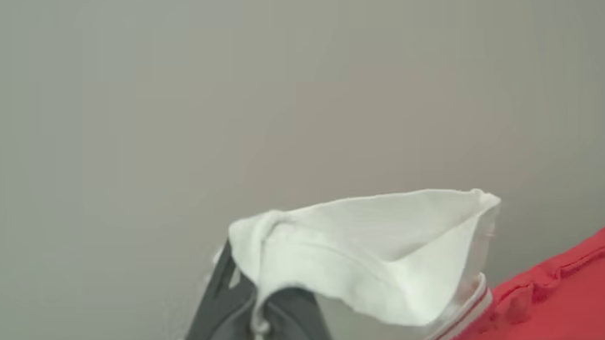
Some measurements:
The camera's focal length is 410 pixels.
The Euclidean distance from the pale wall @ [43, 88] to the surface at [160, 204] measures 128 mm.
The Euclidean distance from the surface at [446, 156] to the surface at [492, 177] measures 70 mm.
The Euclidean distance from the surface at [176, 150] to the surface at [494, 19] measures 292 mm.
